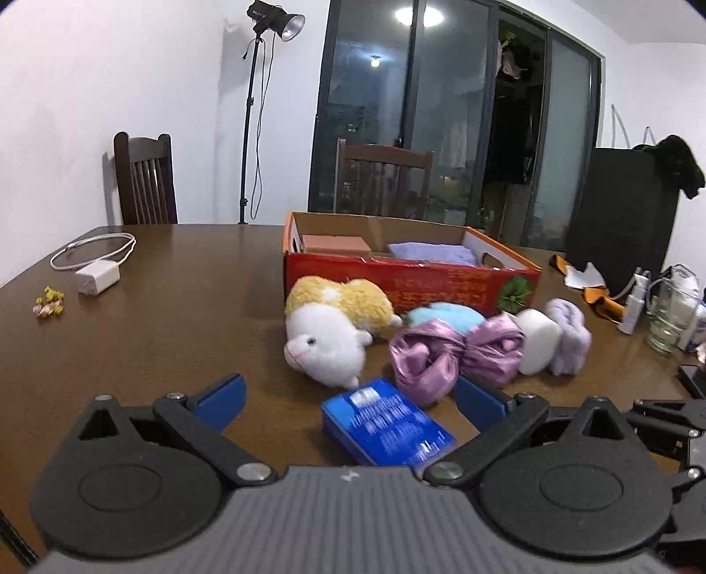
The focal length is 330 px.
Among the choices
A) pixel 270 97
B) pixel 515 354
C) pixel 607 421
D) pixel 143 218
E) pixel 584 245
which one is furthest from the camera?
pixel 270 97

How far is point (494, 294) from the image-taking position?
0.388 meters

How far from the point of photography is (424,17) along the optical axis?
161.2 cm

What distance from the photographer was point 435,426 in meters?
0.196

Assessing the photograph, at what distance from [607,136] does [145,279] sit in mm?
3277

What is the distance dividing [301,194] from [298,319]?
6.018 ft

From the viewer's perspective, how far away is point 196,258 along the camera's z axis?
1.606 ft

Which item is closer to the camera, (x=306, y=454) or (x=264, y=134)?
(x=306, y=454)

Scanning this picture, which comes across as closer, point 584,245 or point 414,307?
point 414,307

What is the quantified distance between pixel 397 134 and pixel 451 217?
730 mm

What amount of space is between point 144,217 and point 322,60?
1.530 metres

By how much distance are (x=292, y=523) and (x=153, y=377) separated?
0.250 metres

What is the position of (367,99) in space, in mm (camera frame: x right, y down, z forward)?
(101, -1279, 1882)

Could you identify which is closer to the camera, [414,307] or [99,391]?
[99,391]

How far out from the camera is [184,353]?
0.897 feet

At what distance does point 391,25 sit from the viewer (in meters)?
1.654

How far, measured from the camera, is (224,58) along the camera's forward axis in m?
1.472

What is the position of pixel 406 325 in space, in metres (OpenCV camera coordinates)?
(0.059, 0.032, 0.356)

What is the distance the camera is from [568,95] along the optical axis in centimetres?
190.9

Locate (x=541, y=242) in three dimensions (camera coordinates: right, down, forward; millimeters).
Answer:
(1622, -456, 2474)

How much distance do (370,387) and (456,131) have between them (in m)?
2.308

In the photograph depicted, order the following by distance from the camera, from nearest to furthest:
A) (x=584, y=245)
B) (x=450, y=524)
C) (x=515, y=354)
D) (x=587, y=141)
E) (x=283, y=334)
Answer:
(x=450, y=524) → (x=515, y=354) → (x=283, y=334) → (x=584, y=245) → (x=587, y=141)

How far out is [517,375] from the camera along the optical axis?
29.5cm
